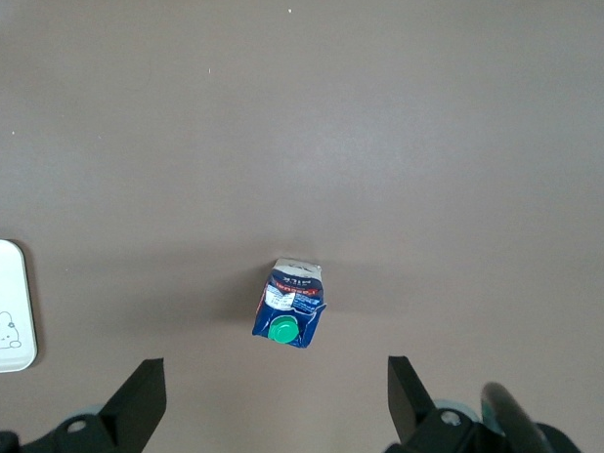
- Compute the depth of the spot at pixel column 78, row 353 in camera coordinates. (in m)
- ~0.631 m.
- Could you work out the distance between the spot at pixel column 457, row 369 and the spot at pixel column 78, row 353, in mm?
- ~645 mm.
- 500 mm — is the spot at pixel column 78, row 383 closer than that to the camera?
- No.
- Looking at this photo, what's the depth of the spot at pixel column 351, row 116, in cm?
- ~59.9 cm.
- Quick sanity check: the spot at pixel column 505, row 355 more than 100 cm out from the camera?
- No.
